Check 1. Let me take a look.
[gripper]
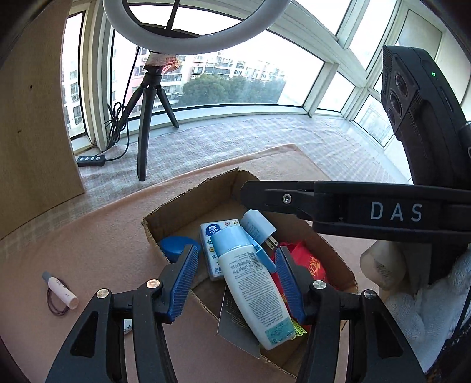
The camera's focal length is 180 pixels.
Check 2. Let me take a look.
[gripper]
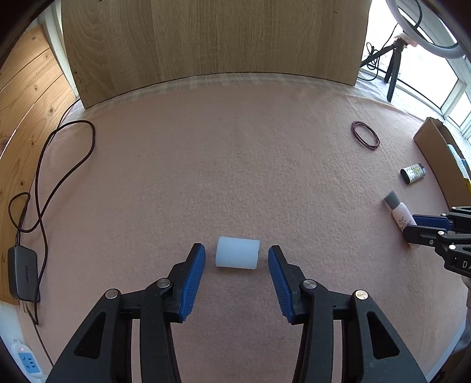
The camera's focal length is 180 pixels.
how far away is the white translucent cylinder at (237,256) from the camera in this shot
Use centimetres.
Seen from the camera, the white translucent cylinder at (237,256) lies at a depth of 11.7 centimetres.

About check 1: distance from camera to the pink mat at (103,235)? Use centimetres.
From the lens, the pink mat at (103,235) is about 20.4 centimetres away.

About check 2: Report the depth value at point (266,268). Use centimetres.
The camera depth at point (266,268) is 12.4 centimetres.

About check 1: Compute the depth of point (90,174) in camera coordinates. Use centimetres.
Point (90,174) appears at a camera distance of 25.1 centimetres.

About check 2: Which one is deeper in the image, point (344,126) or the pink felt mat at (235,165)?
Checking the pink felt mat at (235,165) against point (344,126), the farther from the camera turns out to be point (344,126).

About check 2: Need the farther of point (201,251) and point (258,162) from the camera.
Between point (201,251) and point (258,162), the more distant from the lens is point (258,162).

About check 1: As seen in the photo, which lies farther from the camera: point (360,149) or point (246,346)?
Of point (360,149) and point (246,346), the one with the larger depth is point (360,149).

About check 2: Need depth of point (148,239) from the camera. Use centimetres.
From the lens, point (148,239) is about 13.1 centimetres away.

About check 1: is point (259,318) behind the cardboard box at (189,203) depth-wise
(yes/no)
No

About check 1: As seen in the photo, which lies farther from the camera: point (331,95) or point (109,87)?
Ranking point (331,95) and point (109,87) by depth, the farther comes out as point (331,95).

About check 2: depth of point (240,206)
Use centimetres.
From where the picture was taken, point (240,206) is about 14.5 centimetres away.

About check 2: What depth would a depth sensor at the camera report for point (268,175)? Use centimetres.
The estimated depth of point (268,175) from the camera is 15.8 centimetres.

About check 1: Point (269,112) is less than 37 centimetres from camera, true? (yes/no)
No

